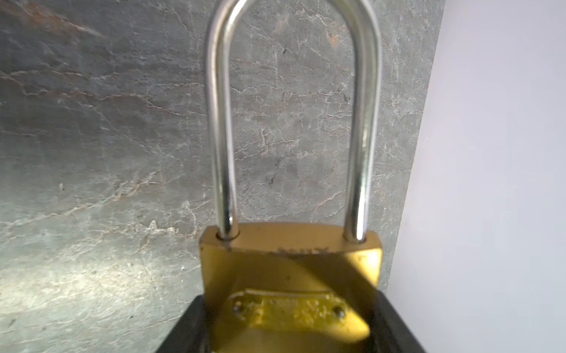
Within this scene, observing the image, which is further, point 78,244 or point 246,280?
point 78,244

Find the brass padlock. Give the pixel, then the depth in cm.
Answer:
(291, 255), 7.5 cm

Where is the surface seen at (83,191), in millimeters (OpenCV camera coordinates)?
(-116, 8, 146)

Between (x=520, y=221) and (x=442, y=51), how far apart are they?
0.33 m

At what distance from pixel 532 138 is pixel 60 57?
613 mm

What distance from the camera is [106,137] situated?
0.15m

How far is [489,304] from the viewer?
43.8cm

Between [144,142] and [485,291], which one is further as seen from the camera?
[485,291]

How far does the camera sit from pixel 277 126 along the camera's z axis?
24.0cm

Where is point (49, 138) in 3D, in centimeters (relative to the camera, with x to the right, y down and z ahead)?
(-12.4, -1.9, 13.3)

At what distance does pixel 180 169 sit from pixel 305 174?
0.14 m

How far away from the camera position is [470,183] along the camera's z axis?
0.47m

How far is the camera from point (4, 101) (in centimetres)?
12.0

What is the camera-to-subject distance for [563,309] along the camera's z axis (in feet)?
1.27

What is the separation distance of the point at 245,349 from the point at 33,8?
17.4cm

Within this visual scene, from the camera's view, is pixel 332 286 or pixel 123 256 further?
pixel 123 256

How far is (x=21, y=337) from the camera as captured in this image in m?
0.14

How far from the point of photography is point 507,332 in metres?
0.42
